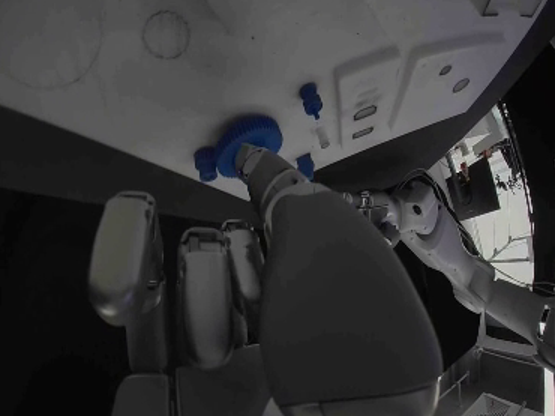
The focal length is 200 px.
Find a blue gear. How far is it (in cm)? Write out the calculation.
Position in the image: (254, 129)
Endpoints: (216, 160), (277, 124)
Apparent span = sqrt((277 - 216)^2 + (160 - 124)^2) = 71 px
Real span ≈ 5.5 cm
Depth = focal length * real span / apparent span = 200 * 5.5 / 71 = 15.5 cm
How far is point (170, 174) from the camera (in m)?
0.187
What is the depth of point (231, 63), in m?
0.102
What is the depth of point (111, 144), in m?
0.115
